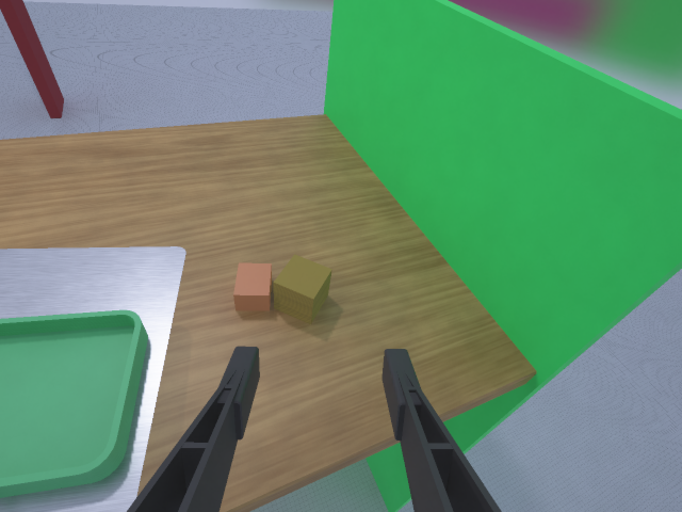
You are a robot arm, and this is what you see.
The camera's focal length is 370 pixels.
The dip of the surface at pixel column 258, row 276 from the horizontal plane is 0 degrees.
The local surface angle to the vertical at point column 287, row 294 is 1 degree.
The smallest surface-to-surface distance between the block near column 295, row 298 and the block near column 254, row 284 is 0.005 m.
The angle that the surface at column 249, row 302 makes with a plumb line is 0 degrees.
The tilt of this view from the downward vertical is 45 degrees.
